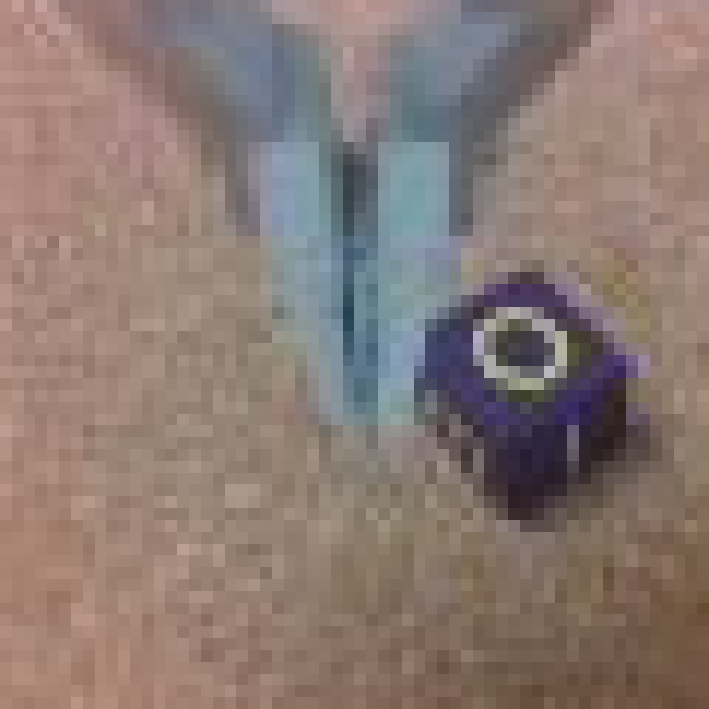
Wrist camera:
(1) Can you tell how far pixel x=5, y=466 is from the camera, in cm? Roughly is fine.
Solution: 30 centimeters
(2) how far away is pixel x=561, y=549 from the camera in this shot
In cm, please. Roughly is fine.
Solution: 27 centimeters
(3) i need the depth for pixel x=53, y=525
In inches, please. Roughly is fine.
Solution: 11 inches
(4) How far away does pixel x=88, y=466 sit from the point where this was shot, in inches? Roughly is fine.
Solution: 12 inches
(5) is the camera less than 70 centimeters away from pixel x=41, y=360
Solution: yep
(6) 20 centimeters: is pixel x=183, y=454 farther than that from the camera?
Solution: yep
